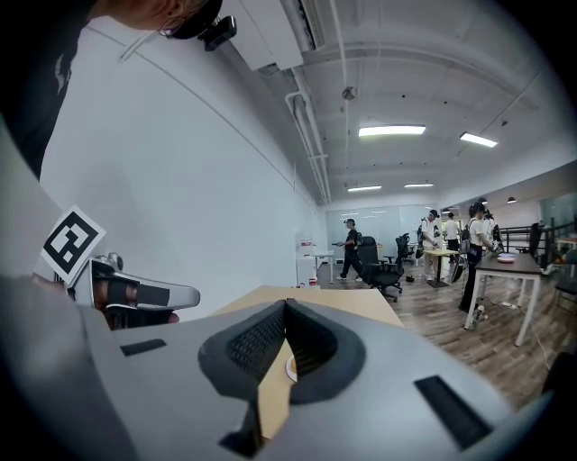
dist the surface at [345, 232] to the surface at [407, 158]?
Straight line: 324 centimeters.
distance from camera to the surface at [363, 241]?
It's about 216 centimeters away.
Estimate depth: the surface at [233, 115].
I'd estimate 87 centimeters.
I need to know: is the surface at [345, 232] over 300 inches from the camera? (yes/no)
No.
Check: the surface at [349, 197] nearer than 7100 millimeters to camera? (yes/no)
Yes.
